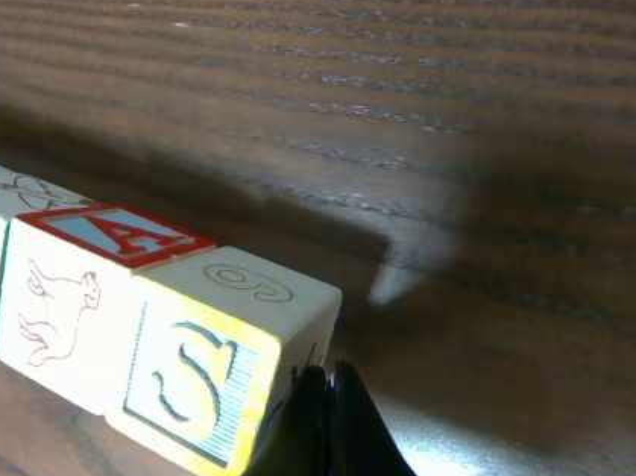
From the camera's point of view, is pixel 313,303 or pixel 11,378 farther away? Answer in JSON. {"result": "pixel 11,378"}
I want to know how far pixel 453,305 is from the camera. Report lengths in inches. Answer in JSON. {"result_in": 3.7}
I'd like to know the distance between pixel 270,20 and pixel 11,378. Report lengths in inches. Answer in JSON. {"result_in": 4.8}
what depth is pixel 270,20 at
Report lengths in inches. Answer in JSON. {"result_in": 3.9}
What's the 3D distance pixel 453,305 to pixel 313,303 in inches? Answer in JSON. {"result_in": 1.1}
how far pixel 535,400 from pixel 96,346
Report lengths in inches. Answer in JSON. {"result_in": 3.1}
How much distance separates the camera from pixel 96,346 in inches? Answer in JSON. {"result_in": 3.4}
